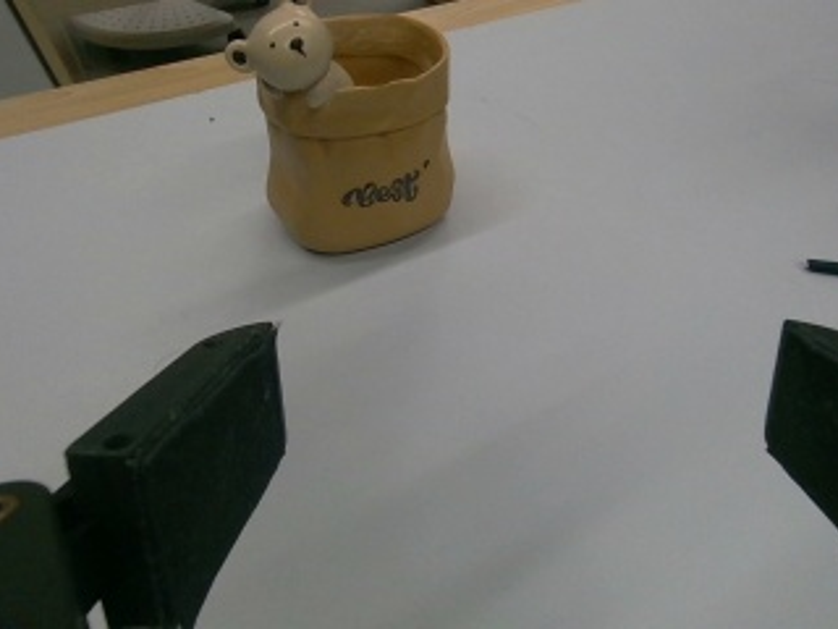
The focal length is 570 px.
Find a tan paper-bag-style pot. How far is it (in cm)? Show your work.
Location: (360, 184)
Edge pixels: (271, 136), (447, 132)
Size in the image = sqrt((447 - 271)^2 + (136 - 132)^2) = 176 px
Actual size ≈ 7.0 cm
Depth = focal length * actual size / size in the image = 570 * 7.0 / 176 = 22.7 cm
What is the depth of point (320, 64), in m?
0.192
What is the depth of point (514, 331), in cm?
23.1
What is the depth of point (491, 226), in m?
0.274
